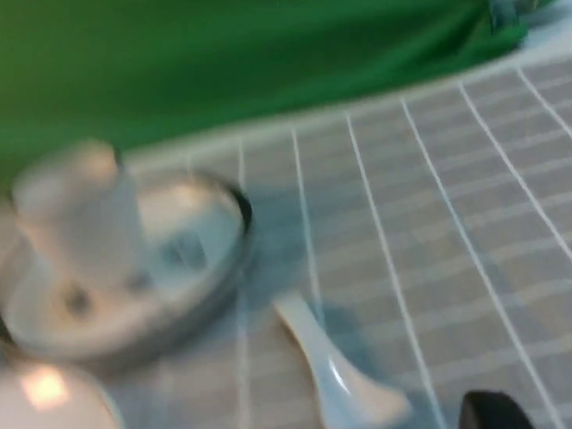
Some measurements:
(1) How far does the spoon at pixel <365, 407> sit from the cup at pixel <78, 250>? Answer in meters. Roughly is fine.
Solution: About 0.22 m.
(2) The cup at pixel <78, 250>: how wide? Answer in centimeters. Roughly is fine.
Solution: I'd say 7 cm.
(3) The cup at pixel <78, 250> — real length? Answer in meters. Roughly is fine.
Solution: I'd say 0.10 m.
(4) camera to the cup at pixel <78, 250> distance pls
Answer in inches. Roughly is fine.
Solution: Around 18 in.
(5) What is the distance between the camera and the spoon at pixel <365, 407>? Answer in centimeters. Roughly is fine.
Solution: It's roughly 34 cm from the lens.
